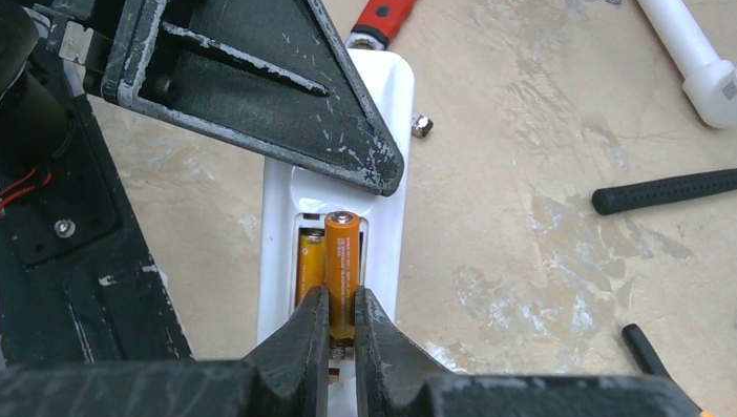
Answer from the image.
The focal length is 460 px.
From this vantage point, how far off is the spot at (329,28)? 13.4 cm from the camera.
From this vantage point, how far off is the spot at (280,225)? 15.1 cm from the camera.
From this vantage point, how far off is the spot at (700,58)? 37.0 cm from the camera.
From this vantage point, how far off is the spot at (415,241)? 32.6 cm from the camera.
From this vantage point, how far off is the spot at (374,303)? 12.6 cm from the camera.
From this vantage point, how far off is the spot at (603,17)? 41.8 cm from the camera.
